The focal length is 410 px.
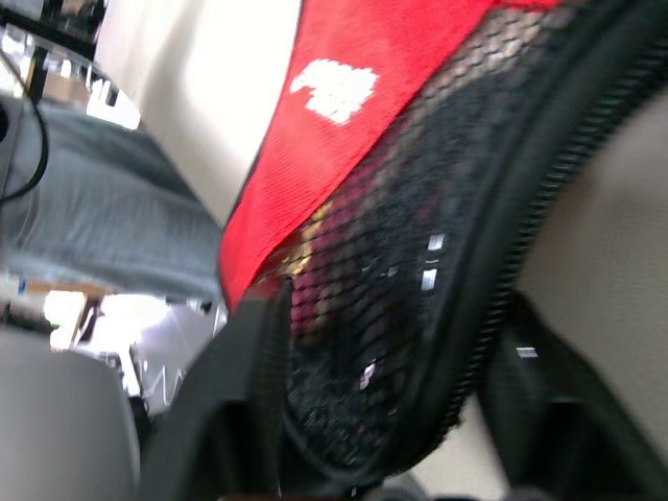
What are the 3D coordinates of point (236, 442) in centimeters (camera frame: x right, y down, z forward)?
(-1.4, 3.0, 6.5)

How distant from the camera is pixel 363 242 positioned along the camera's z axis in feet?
0.32

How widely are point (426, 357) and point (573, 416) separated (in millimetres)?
23

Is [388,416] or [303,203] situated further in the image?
[303,203]

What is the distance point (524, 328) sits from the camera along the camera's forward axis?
0.07 m

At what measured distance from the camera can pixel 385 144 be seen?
0.11 metres

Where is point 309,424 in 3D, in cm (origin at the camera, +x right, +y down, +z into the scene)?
(-0.4, 3.9, 9.4)

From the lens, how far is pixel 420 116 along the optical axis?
0.329ft

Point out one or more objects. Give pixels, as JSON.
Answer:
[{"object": "mesh", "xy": [398, 313]}]

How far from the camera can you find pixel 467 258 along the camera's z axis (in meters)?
0.07

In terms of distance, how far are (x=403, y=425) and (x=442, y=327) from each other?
0.02m

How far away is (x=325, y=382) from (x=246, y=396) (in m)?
0.03

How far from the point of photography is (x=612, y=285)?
3.45 inches

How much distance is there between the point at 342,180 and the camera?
0.12 meters

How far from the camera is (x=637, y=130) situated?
0.282ft

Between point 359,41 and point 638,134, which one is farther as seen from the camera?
point 359,41

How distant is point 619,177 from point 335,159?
7.0 cm

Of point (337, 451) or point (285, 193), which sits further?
point (285, 193)
